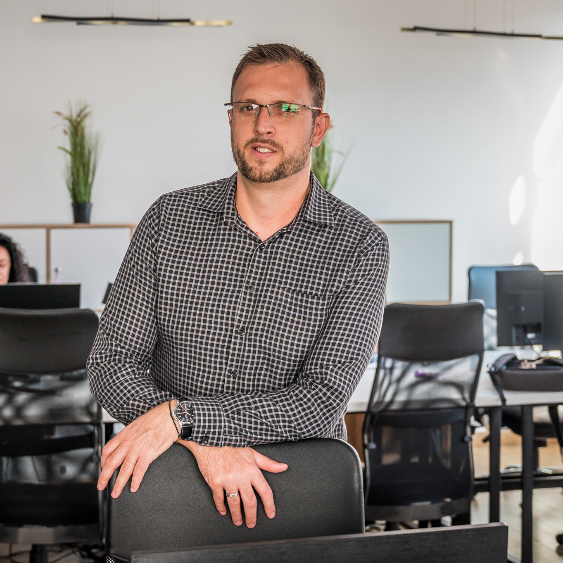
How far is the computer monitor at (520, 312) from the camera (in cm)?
382.2
